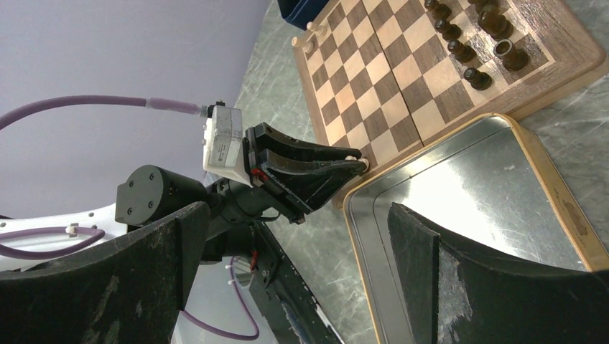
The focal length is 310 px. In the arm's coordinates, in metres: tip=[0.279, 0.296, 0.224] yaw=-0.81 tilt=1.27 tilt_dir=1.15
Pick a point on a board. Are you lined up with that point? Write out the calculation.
Board: at (567, 57)
Going straight down, the gripper lands at: (482, 223)
Offset right in the image ≈ 0.082 m
Offset up in the image ≈ 0.117 m
Image right, in the arm's axes = (cos(yaw), sin(yaw)) = (cos(-0.81), sin(-0.81)) = (0.689, -0.724)
Image up, in the arm's axes = (-sin(yaw), cos(yaw)) = (0.724, 0.689)
Move = offset right × image right + offset up × image up = 0.082 × (0.689, -0.724) + 0.117 × (0.724, 0.689) = (0.141, 0.021) m
Target = tip + move = (0.279, 0.296) + (0.141, 0.021) = (0.420, 0.317) m
Distance to move = √(0.141² + 0.021²) = 0.143 m
Lined up (within 0.02 m)? 0.143 ≥ 0.02, so no
